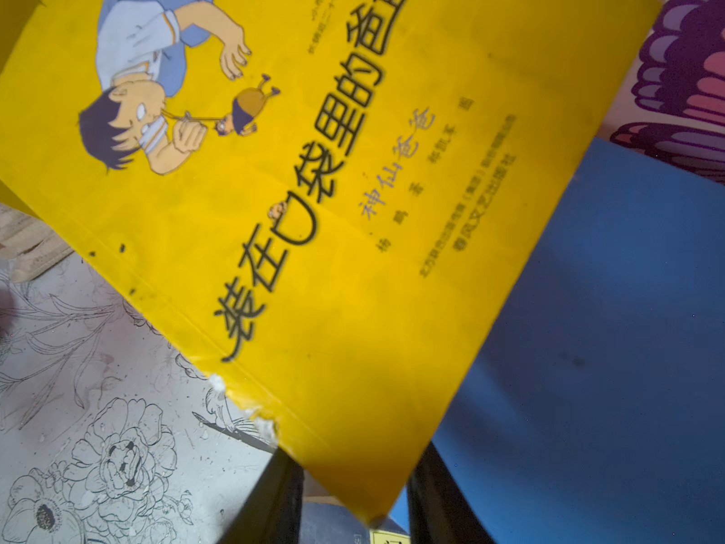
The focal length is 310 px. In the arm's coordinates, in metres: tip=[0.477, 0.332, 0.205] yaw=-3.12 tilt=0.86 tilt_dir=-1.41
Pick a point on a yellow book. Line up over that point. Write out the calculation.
Yellow book: pixel (304, 171)
Going straight down, the gripper lands at: (348, 440)
Offset right in the picture ≈ -0.008 m
Offset up in the picture ≈ 0.069 m
Picture right, in the arm's axes = (cos(yaw), sin(yaw)) = (cos(-3.12), sin(-3.12)) = (-1.000, -0.022)
Picture up, in the arm's axes = (-sin(yaw), cos(yaw)) = (0.022, -1.000)
Move = offset right × picture right + offset up × picture up = -0.008 × (-1.000, -0.022) + 0.069 × (0.022, -1.000) = (0.010, -0.069) m
Goal = tip + move = (0.477, 0.332) + (0.010, -0.069) = (0.487, 0.263) m
Length of the move = √(0.010² + (-0.069)²) = 0.070 m
Already lined up (within 0.02 m)? 0.070 ≥ 0.02, so no
